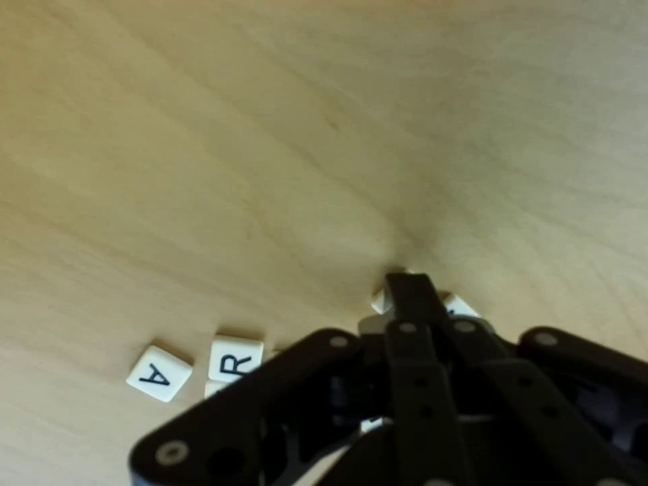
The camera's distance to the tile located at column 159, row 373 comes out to 18.3 centimetres.
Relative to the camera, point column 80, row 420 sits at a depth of 19.7 centimetres.
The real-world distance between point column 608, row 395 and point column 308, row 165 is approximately 10.0 centimetres.
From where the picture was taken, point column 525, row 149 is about 15.5 centimetres away.
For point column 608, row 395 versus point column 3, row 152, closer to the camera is point column 608, row 395.
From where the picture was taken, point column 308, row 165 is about 15.6 centimetres away.
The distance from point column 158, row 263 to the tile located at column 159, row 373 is 4.4 centimetres.
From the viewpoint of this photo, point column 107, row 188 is 15.7 centimetres away.
